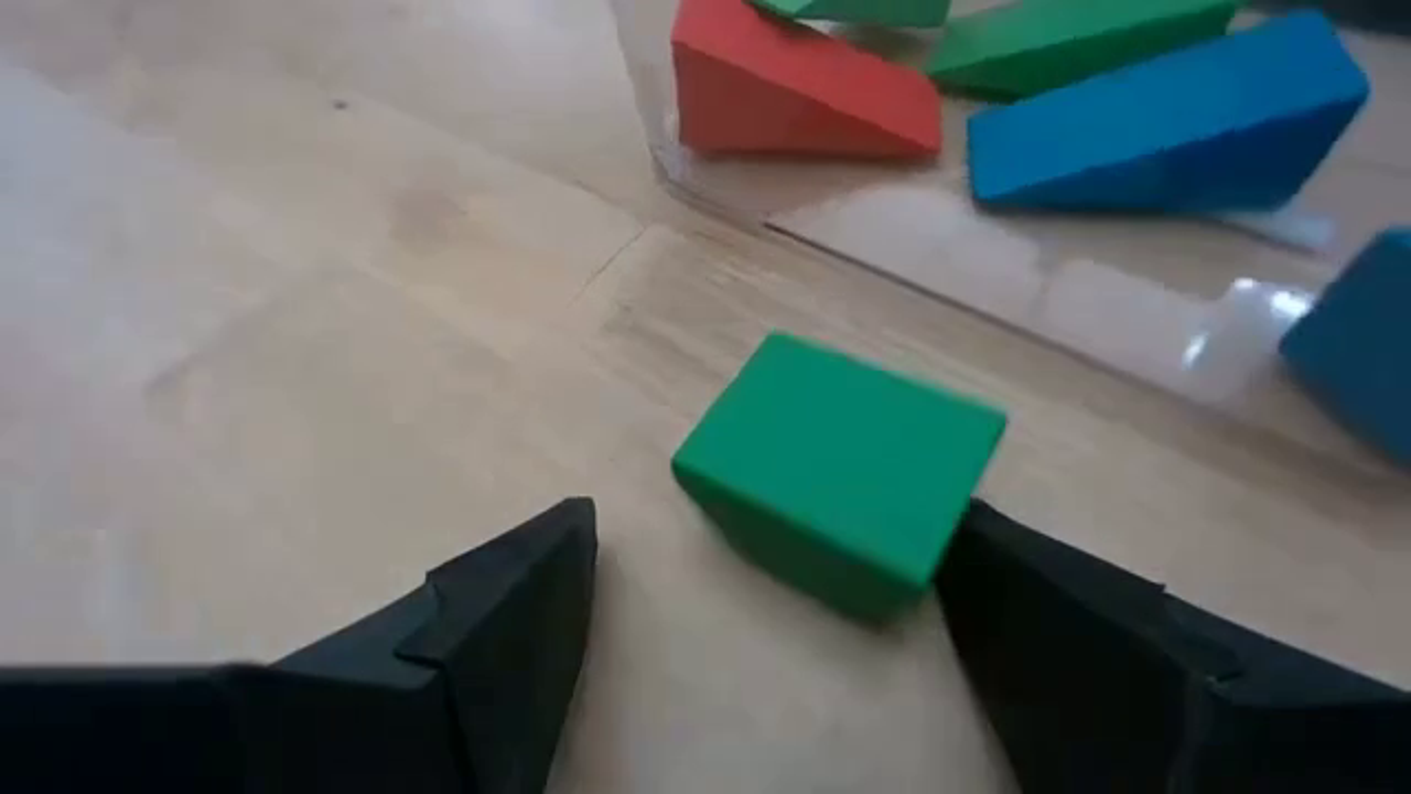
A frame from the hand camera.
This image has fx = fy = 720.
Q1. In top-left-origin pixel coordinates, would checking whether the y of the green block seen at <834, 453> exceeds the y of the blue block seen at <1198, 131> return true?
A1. Yes.

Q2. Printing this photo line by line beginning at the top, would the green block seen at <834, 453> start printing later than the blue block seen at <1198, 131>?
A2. Yes.

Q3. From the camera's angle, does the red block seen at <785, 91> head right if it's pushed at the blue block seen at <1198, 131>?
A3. Yes.

